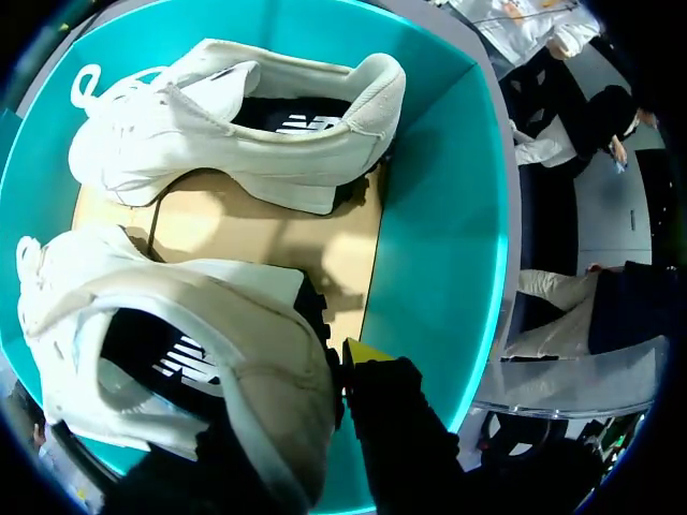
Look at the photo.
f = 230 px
Q: Find the distance between the cardboard located at <268, 225> and the camera. I need it in cm. Answer in JSON.
A: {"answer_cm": 18.8}
Q: Determine whether the surface at <373, 90> or the surface at <331, 78> is closer to the camera. Answer in JSON.
A: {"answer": "surface at <373, 90>"}
Q: What's the as-the-crow-flies distance from the cardboard located at <268, 225> to the surface at <373, 90> in cm? Answer in JSON.
A: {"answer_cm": 13.8}
Q: which of the surface at <368, 141> and the surface at <322, 190> does the camera see from farther away
Answer in JSON.
A: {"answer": "surface at <322, 190>"}
Q: Depth-wise, which is further back, the surface at <345, 104> or the surface at <468, 224>? Answer in JSON.
A: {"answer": "surface at <345, 104>"}
Q: How far off is the surface at <514, 262> from whoever took this picture in cm? Answer in JSON.
A: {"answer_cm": 29.2}
